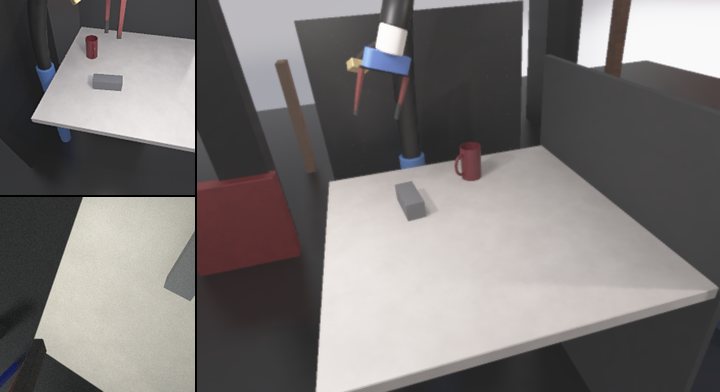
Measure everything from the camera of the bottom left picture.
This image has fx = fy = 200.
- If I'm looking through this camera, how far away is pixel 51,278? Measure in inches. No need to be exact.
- 63 inches.
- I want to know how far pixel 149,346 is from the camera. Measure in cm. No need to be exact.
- 49 centimeters.
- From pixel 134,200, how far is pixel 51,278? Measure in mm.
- 1325 millimeters.
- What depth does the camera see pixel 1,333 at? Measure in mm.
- 2137 millimeters.
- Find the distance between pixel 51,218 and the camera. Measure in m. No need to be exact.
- 1.35 meters.
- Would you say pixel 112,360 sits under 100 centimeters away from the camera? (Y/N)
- Y.
